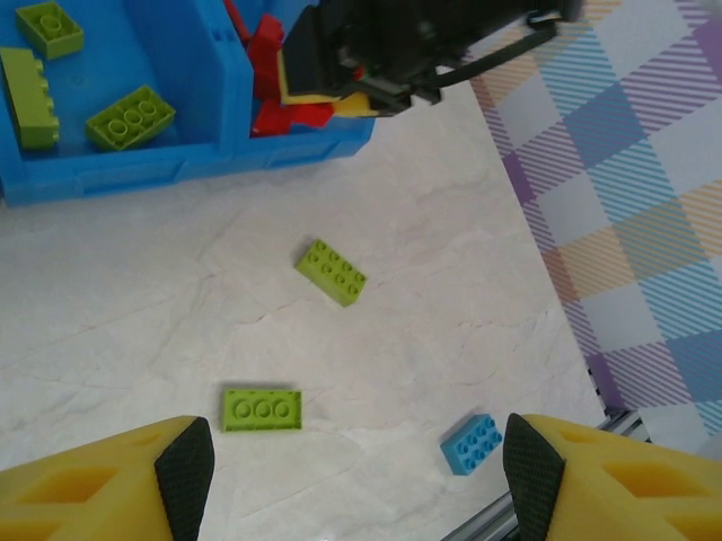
### Does reaching the blue brick at (473,443) mean moving the hand left or right? Tell me briefly.
Right, that's it.

### How far past the fingertips, in the pointing direction, is the blue brick at (473,443)? (in inches) Tell me briefly.
About 9.6 in, forward only.

### To get the blue brick at (473,443) straight ahead of the gripper, up or down in its camera view? Answer in a sentence.
That's a move down.

